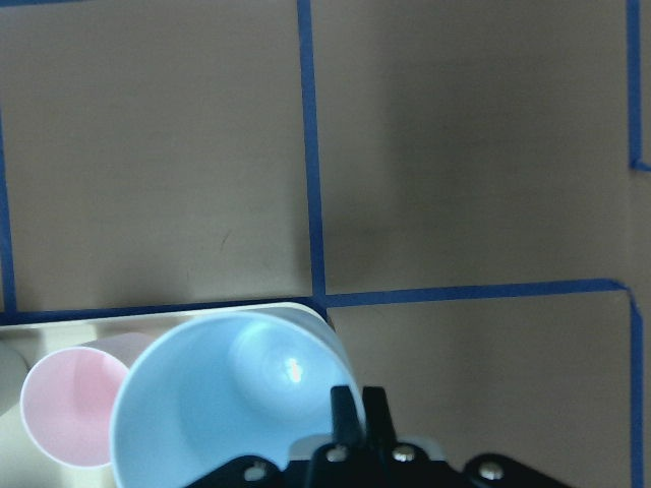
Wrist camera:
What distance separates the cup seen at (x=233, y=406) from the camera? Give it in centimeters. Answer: Approximately 20.4 cm
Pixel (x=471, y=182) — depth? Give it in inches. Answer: Approximately 14.9 in
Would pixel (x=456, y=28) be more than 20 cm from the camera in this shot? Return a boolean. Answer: True
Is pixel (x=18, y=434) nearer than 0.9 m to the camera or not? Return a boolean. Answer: True
